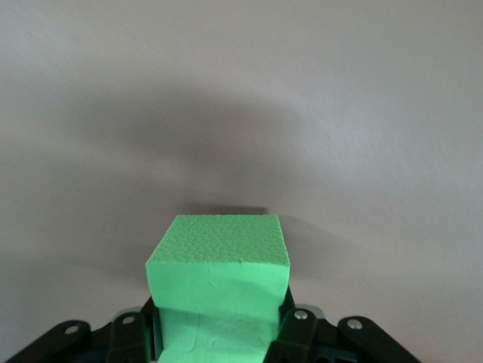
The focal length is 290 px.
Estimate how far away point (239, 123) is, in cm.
17.4
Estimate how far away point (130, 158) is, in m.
0.181
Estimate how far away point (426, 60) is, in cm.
16.3
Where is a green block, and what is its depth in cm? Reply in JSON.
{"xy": [219, 268], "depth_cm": 11.4}
